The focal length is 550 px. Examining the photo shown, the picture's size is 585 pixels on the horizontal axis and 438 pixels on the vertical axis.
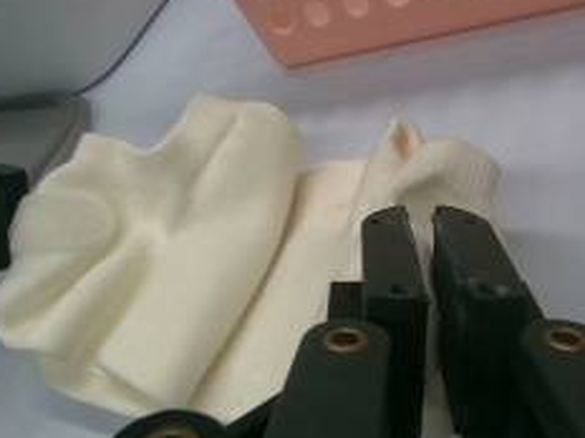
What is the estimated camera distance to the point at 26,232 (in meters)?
0.142

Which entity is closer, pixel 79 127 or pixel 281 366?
pixel 281 366

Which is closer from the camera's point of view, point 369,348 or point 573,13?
point 369,348

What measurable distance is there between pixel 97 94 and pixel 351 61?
0.143 m

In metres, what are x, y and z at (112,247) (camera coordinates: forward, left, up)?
(0.151, 0.046, -0.008)

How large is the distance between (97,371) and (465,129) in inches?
4.70

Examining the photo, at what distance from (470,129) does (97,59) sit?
203 mm

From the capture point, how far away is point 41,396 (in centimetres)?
17.8

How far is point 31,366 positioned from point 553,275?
162 millimetres

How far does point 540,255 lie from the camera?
125 mm

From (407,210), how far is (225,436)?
0.062 metres

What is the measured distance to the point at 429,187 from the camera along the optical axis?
116mm

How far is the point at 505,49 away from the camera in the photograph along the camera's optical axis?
6.79 inches

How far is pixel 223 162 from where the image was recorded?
150mm

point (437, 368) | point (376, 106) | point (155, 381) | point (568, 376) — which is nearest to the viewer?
point (568, 376)

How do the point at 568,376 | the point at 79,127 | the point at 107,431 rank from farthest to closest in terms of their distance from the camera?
1. the point at 79,127
2. the point at 107,431
3. the point at 568,376

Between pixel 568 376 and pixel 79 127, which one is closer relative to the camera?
pixel 568 376

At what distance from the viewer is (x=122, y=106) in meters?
0.270

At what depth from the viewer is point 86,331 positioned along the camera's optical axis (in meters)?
0.137

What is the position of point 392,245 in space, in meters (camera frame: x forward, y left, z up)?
(0.090, -0.017, -0.004)

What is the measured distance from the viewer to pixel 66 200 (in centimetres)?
14.6

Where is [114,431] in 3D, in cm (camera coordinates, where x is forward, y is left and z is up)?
(15.1, 4.6, -5.6)

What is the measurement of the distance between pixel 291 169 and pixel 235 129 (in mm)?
20
